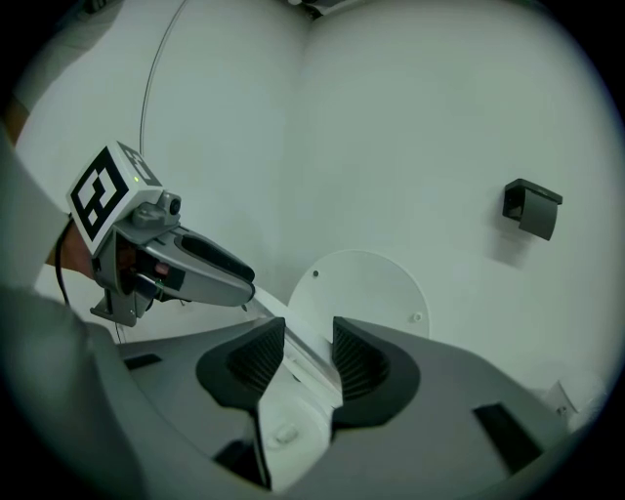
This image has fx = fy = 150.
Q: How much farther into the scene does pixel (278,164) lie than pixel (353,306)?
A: 18.4 in
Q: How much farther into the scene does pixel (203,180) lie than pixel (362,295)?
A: 8.6 in
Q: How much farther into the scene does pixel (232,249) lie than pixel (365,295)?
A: 16.5 in
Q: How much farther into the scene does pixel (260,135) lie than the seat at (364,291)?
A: 13.4 in
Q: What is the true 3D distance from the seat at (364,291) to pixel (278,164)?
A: 32.6 in
